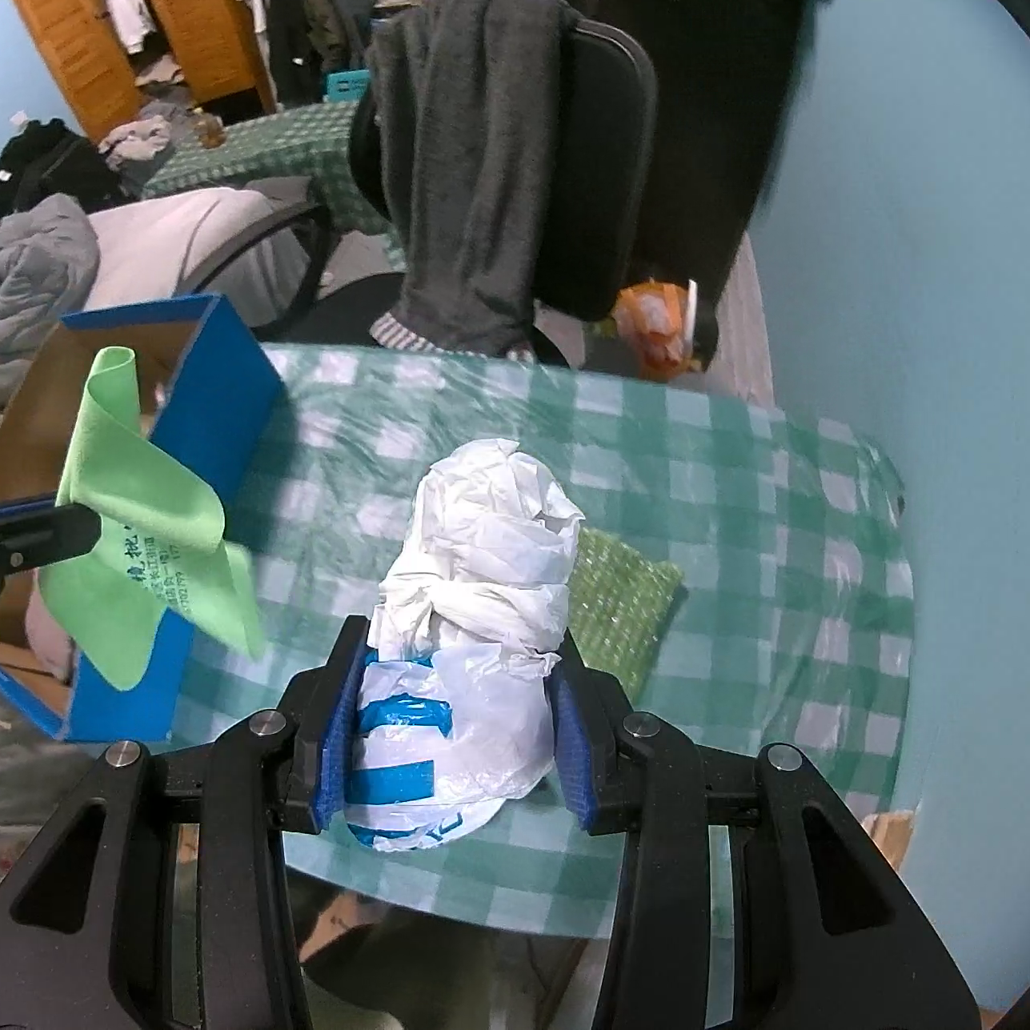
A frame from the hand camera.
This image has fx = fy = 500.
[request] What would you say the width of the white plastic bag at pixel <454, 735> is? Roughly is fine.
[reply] about 4 centimeters
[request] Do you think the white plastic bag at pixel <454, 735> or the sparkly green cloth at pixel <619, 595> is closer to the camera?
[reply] the white plastic bag
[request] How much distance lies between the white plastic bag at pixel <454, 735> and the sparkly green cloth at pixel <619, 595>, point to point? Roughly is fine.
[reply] about 22 centimeters
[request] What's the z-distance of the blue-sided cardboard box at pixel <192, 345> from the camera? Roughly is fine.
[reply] about 27 centimeters
